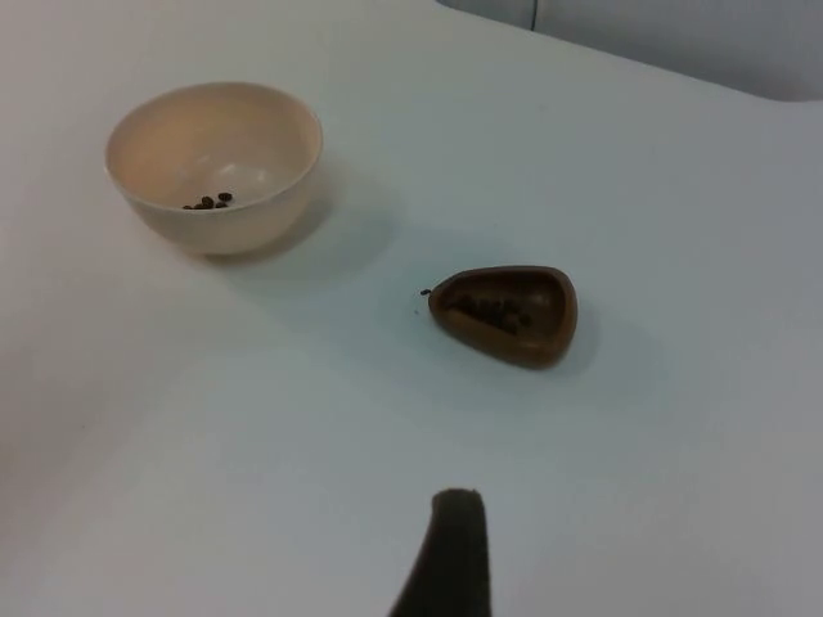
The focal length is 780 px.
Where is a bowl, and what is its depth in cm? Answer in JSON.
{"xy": [244, 140], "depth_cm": 59.4}
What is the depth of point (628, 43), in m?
0.752
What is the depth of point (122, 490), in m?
0.433
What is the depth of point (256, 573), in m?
0.401
